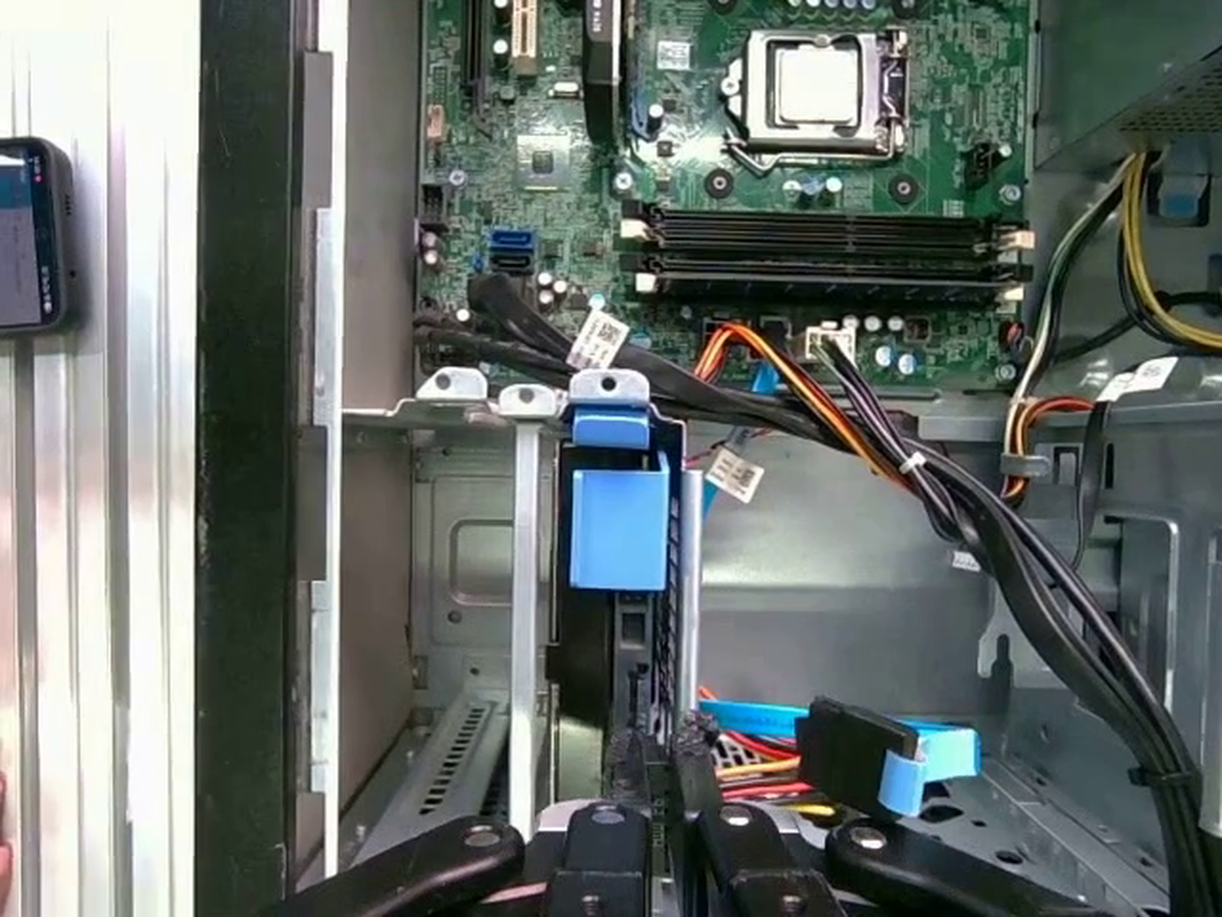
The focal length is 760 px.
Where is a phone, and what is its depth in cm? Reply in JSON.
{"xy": [35, 170], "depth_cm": 30.5}
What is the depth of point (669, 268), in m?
0.291
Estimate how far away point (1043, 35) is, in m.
0.307
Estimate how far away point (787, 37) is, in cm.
29.8
